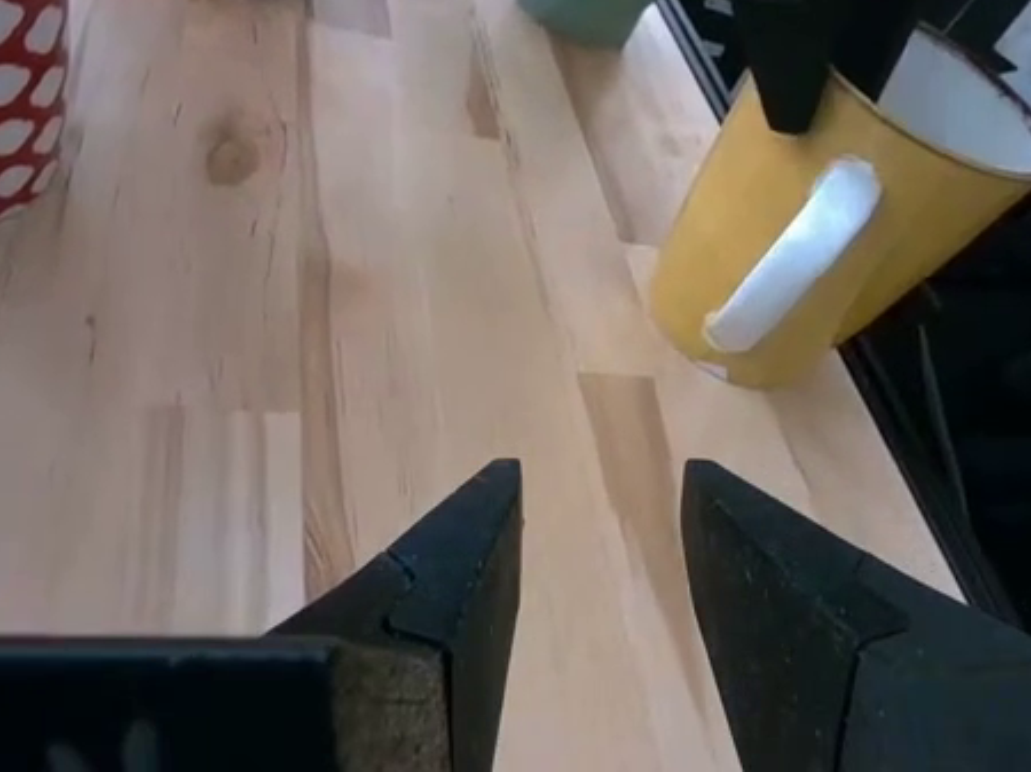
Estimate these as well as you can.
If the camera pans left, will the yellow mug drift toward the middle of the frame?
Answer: no
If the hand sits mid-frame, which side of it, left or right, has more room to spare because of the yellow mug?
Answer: left
